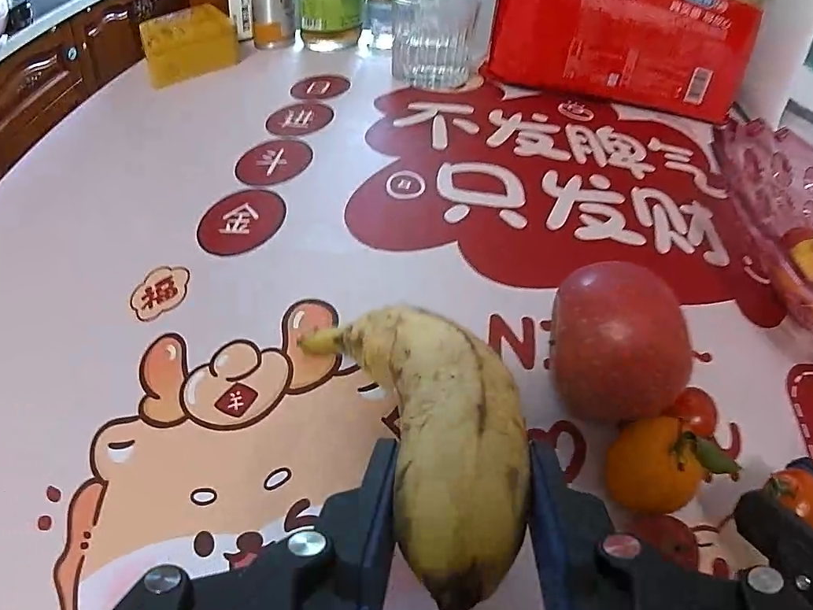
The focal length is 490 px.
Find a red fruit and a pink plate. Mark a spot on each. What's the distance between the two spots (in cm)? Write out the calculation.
Red fruit: at (622, 362), depth ≈ 16.7 cm
Pink plate: at (784, 184), depth ≈ 32.4 cm
Offset across the image ≈ 25.3 cm
Depth offset = 32.4 − 16.7 = 15.7 cm
Distance = √(offset across the image² + depth offset²) = √(25.3² + 15.7²) = 29.8 cm
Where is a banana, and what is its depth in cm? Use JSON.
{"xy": [460, 486], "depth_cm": 9.8}
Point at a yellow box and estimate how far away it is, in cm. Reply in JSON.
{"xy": [190, 42], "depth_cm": 38.6}
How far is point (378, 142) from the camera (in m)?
0.337
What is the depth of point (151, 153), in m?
0.313
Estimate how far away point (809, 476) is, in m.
0.133
